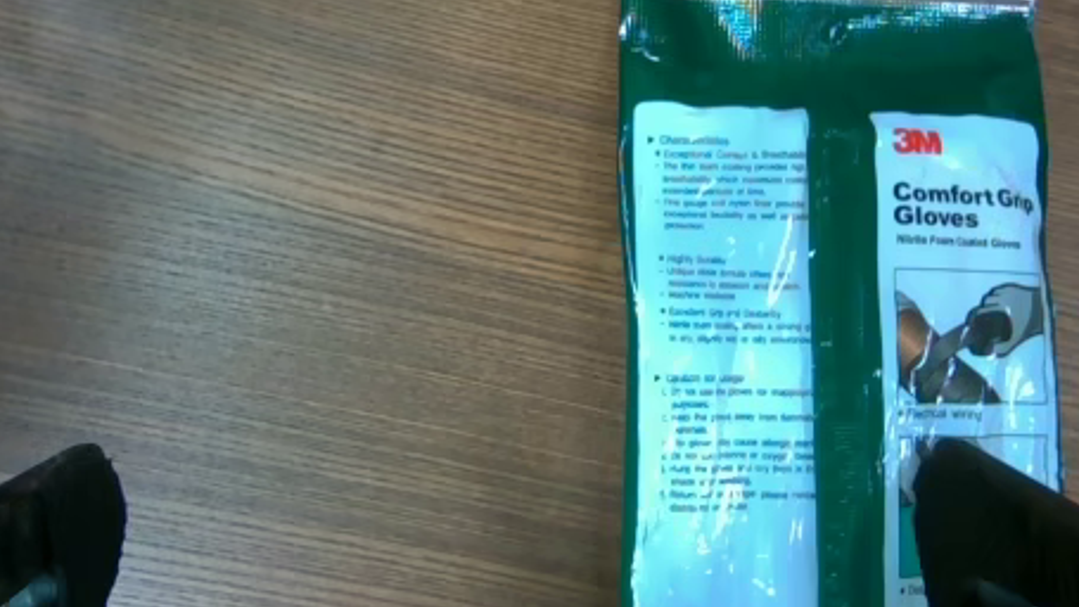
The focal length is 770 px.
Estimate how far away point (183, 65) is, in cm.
23.6
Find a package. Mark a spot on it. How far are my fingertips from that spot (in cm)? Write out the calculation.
Where the fingertips would meet: pixel (517, 488), depth ≈ 9.5 cm
Package: pixel (835, 155), depth ≈ 23.0 cm
Ahead = object depth − fingertip depth = 23.0 − 9.5 = 13.5 cm
Right of the fingertips ≈ 9.4 cm
Down from the fingertips ≈ -5.2 cm
Total distance = √(ahead² + right² + down²) = √(13.5² + 9.4² + (-5.2)²) = 17.3 cm
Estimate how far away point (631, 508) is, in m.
0.21
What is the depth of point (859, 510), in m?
0.21
